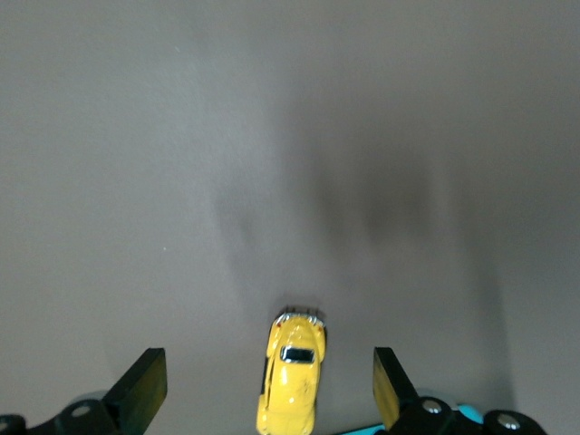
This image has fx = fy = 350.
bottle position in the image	not found
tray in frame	NO
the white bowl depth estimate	not in view
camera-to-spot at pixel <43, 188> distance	264 millimeters
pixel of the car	<292, 380>
